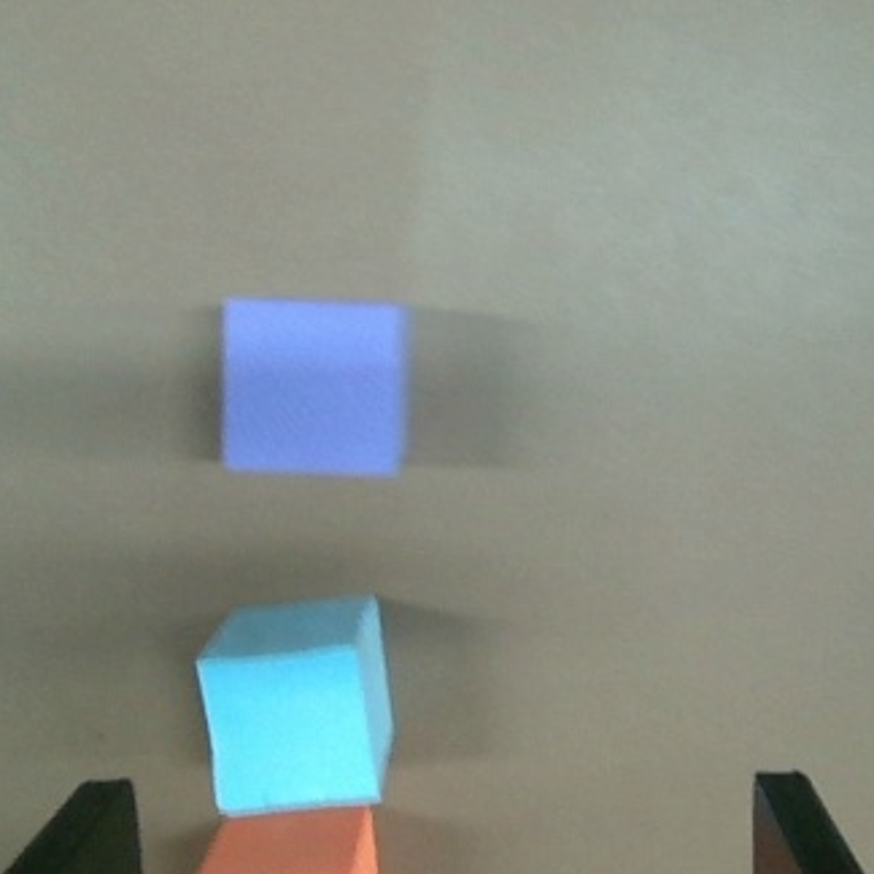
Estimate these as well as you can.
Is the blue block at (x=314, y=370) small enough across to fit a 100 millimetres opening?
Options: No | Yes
Yes
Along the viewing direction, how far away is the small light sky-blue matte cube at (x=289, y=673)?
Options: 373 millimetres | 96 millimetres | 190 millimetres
373 millimetres
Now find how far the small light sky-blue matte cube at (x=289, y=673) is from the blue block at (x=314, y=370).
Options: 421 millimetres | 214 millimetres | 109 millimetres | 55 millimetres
109 millimetres
